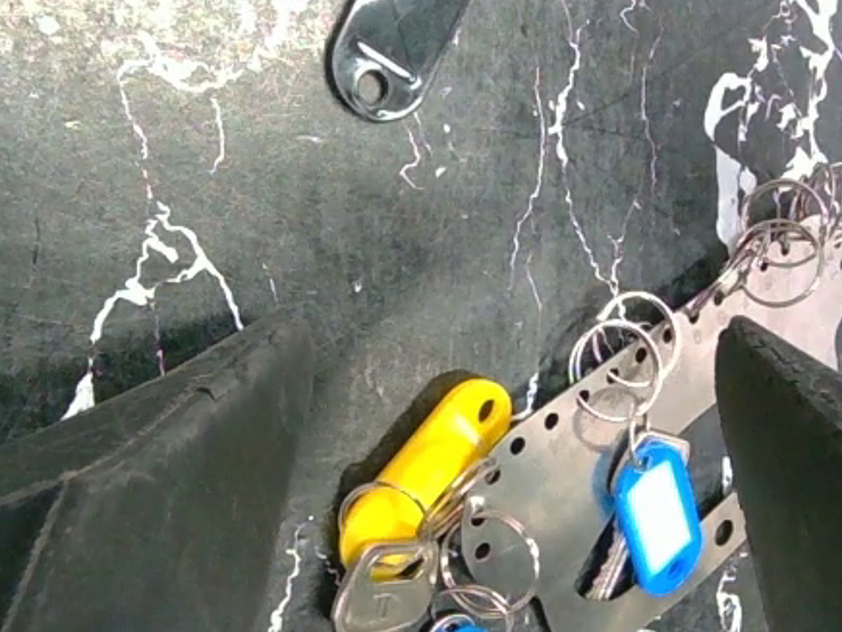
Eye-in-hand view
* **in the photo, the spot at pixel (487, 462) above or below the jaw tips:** below
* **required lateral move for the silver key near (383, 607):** left
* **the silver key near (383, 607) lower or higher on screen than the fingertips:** lower
